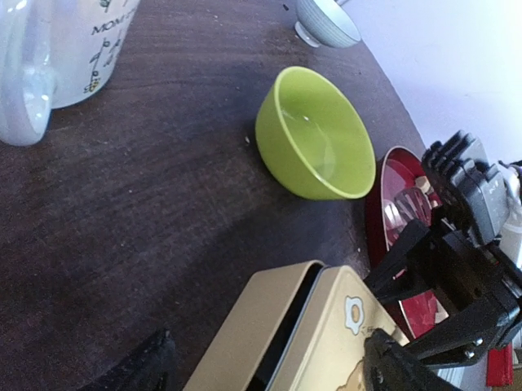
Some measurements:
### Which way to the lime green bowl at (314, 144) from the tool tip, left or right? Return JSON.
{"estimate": "right"}

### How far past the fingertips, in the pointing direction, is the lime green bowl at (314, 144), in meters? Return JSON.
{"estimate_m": 0.180}

